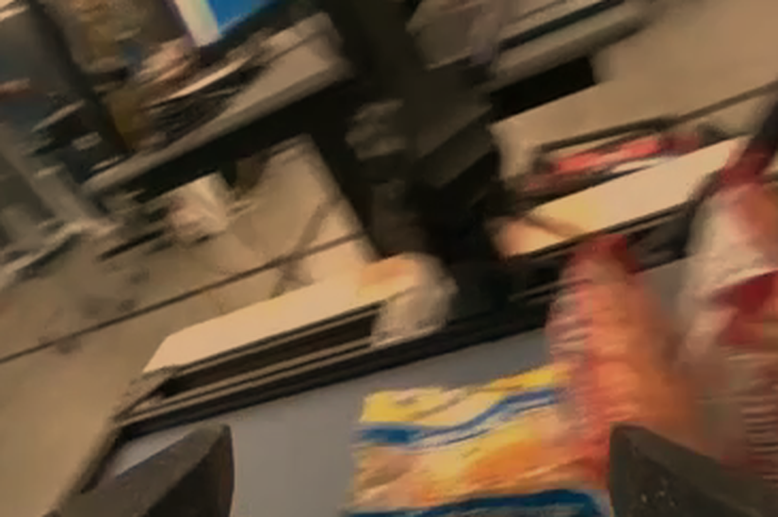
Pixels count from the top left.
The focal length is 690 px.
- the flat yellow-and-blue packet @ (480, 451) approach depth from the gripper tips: 214 millimetres
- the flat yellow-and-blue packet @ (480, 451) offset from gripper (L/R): Right 51 millimetres
